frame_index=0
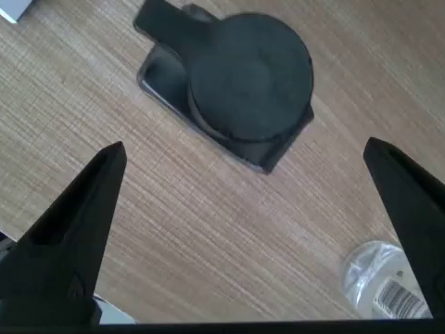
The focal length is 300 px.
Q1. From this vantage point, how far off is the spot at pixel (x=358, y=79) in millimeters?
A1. About 246 millimetres.

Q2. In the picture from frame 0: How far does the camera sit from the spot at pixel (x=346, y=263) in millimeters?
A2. Its depth is about 265 millimetres.

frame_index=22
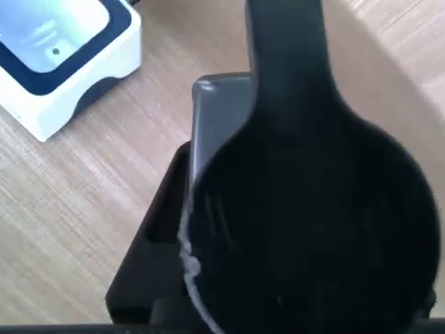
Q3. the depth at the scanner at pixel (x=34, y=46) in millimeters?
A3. I'd say 209 millimetres.

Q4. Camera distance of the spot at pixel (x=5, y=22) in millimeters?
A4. About 206 millimetres from the camera.

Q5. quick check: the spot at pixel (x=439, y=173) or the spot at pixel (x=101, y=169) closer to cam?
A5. The spot at pixel (x=101, y=169), it seems.

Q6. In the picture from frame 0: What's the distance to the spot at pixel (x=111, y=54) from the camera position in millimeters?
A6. Close to 209 millimetres.

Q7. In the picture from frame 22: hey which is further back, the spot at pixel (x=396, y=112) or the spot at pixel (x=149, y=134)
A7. I'd go with the spot at pixel (x=396, y=112).

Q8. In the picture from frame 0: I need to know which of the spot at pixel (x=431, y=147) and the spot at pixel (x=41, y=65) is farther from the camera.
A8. It would be the spot at pixel (x=431, y=147).

